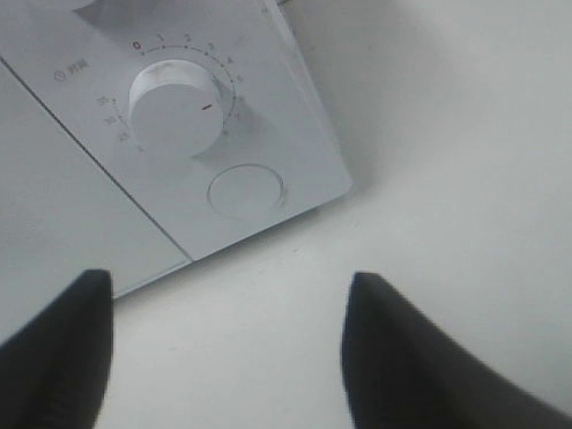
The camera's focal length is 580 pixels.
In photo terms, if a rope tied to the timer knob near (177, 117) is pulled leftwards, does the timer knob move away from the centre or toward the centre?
away from the centre
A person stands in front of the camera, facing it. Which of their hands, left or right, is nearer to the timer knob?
right
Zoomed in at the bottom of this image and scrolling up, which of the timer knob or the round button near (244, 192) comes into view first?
the round button
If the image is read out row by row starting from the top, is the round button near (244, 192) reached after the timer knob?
yes
